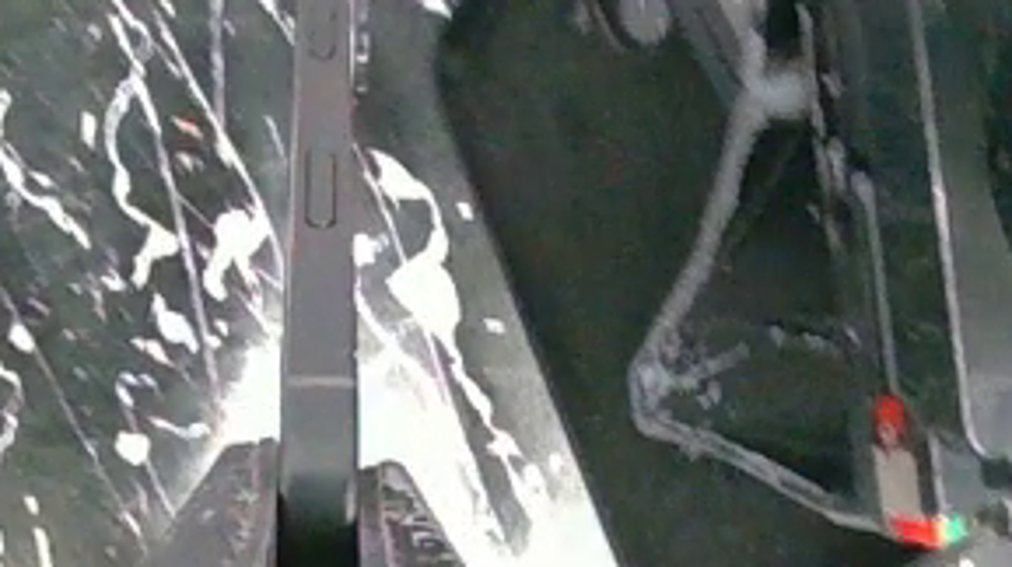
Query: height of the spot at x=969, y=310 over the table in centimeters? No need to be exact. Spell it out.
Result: Eighteen centimetres
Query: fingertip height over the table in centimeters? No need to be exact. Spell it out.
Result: Eighteen centimetres
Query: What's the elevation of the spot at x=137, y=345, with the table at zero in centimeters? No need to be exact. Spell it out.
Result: Zero centimetres
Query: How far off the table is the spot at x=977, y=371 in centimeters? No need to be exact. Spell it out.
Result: Eighteen centimetres
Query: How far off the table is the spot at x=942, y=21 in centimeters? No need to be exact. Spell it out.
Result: Nineteen centimetres
